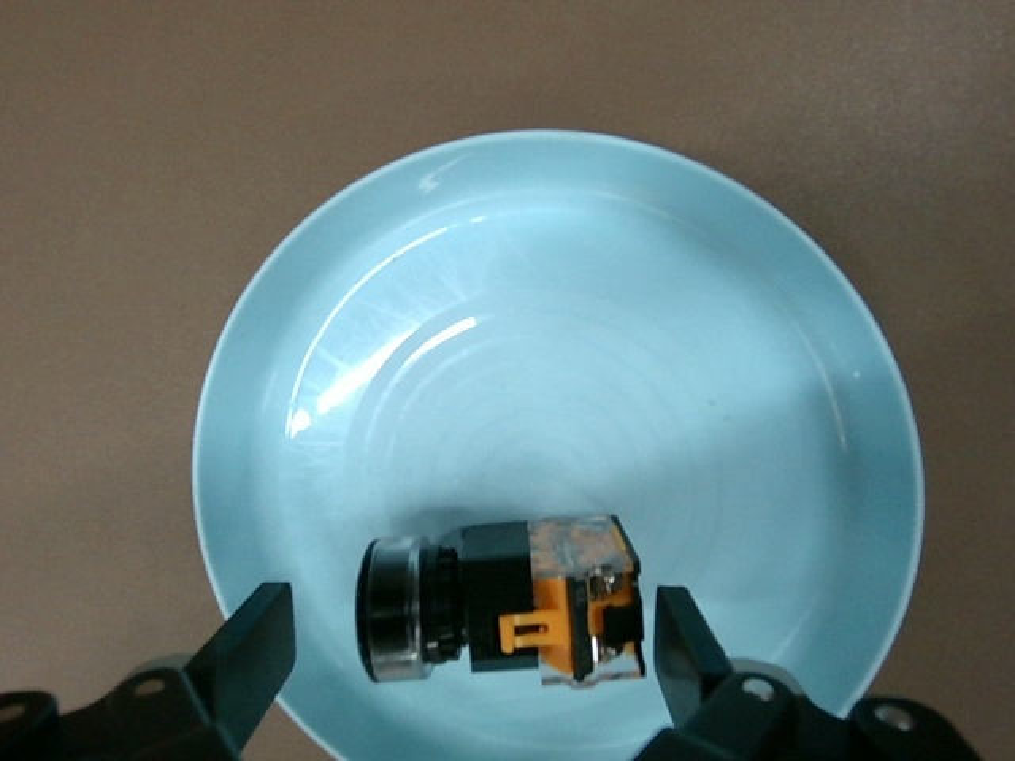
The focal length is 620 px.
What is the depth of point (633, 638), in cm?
14.0
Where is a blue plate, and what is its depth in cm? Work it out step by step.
Position in the image: (524, 324)
Edge pixels: (195, 446), (917, 446)
Size in the image = 917 - 195 = 722 px
Real size: about 18.1 cm
Distance = focal length * real size / size in the image = 620 * 18.1 / 722 = 15.5 cm
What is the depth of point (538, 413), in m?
0.170
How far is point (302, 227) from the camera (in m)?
0.155
